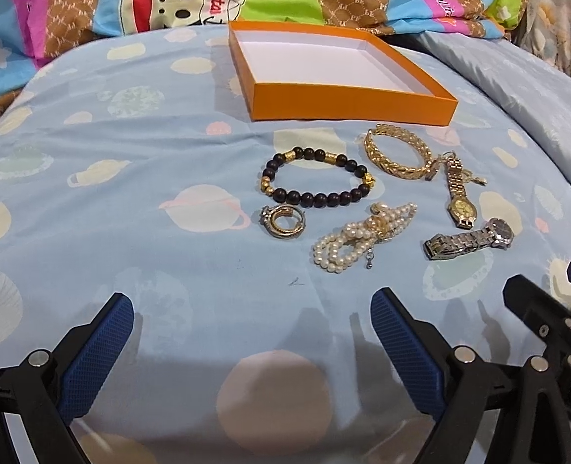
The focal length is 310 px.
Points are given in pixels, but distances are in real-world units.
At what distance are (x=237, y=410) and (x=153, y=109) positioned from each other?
8.78 inches

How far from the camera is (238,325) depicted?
130 mm

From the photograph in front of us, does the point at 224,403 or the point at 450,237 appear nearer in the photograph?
the point at 224,403

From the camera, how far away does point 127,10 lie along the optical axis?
0.34 metres

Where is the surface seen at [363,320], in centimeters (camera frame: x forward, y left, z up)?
(13.9, -3.8, -4.2)

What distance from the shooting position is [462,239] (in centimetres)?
17.1

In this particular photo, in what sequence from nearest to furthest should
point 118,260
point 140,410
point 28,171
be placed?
1. point 140,410
2. point 118,260
3. point 28,171

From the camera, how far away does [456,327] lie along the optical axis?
5.50 inches

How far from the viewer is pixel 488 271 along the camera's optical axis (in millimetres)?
165

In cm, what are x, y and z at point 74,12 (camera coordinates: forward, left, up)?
(30.7, 33.5, 35.5)

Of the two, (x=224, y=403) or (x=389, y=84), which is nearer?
(x=224, y=403)

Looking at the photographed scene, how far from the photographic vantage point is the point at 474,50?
43.4 centimetres

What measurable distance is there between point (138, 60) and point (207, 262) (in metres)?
0.27

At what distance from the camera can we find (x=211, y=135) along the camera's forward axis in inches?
8.09

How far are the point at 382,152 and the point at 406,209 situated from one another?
7.3 cm

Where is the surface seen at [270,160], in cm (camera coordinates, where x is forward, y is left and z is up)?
(19.2, 0.9, 4.5)

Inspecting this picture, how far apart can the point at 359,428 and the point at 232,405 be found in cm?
5.5

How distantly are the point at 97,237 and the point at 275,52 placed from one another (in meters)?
0.30

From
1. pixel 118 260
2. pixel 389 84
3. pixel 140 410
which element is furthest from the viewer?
pixel 389 84

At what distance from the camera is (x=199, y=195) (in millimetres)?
171

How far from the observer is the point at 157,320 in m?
0.12

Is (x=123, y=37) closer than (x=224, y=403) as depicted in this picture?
No

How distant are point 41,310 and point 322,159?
19.4 centimetres
